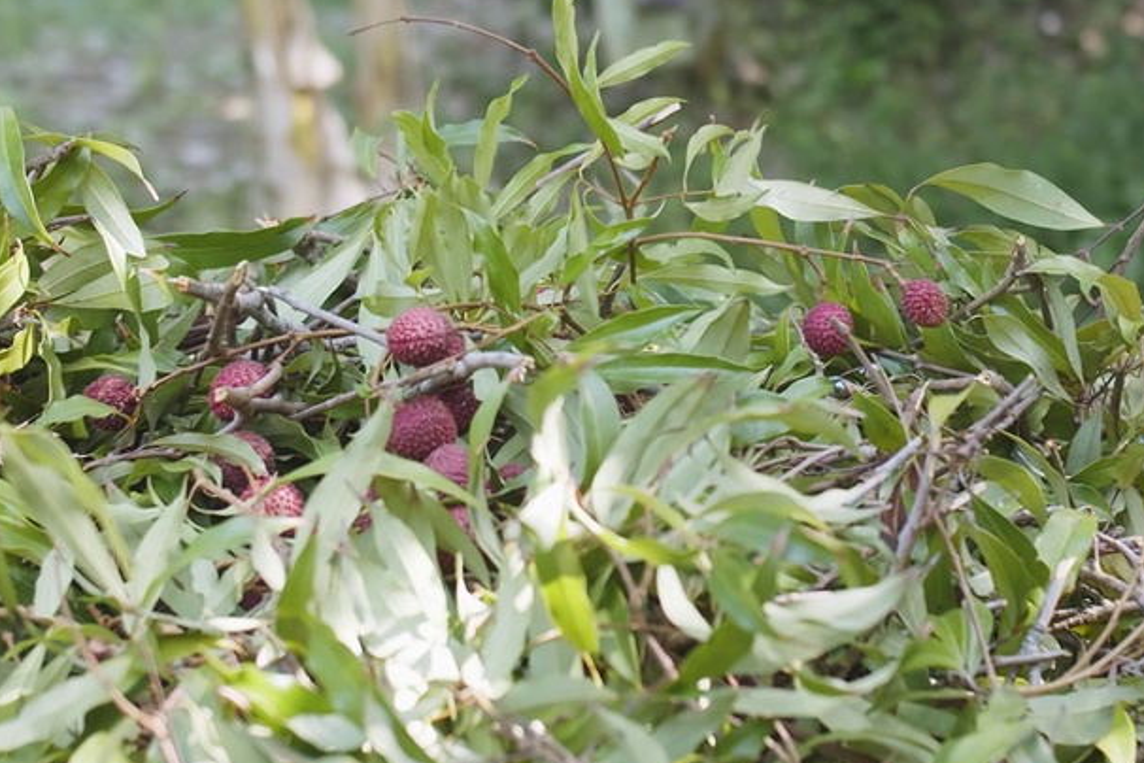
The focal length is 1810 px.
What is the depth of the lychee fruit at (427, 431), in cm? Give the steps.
Edges: (389, 434), (459, 434)
True size ≈ 4.0 cm
Apparent size = 459 − 389 = 70 px
Depth = focal length × true size ÷ apparent size = 1810 × 4.0 ÷ 70 = 103.4 cm
